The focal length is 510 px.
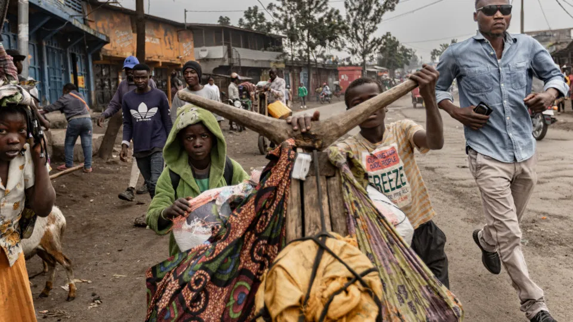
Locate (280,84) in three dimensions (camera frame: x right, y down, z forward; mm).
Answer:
(-171, -2090, 13883)

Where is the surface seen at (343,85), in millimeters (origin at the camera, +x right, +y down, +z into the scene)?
(6004, -7953, 53656)

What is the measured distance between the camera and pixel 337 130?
195 cm

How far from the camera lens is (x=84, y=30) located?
17.4m

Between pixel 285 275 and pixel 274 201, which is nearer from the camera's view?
pixel 285 275

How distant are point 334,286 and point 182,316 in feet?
2.48

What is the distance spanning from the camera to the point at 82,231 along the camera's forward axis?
6363 millimetres

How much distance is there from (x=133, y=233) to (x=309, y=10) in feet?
119

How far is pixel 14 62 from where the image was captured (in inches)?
255

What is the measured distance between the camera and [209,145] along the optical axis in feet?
9.52

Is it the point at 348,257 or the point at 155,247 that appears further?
the point at 155,247

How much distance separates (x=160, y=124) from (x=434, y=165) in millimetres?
5258

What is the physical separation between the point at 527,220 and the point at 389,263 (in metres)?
4.38

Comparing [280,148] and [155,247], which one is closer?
[280,148]

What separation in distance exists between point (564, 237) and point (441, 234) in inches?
104

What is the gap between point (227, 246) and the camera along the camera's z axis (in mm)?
1900

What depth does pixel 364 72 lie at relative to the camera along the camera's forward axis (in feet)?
173

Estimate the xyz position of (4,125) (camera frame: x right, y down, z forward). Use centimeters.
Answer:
(-132, -17, 239)

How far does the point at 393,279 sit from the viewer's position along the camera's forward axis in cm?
178

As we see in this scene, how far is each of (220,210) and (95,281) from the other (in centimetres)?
286

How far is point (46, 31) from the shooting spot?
1556cm

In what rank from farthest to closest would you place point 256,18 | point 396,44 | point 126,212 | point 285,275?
point 396,44 > point 256,18 > point 126,212 > point 285,275

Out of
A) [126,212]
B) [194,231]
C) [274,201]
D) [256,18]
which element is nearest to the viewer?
[274,201]
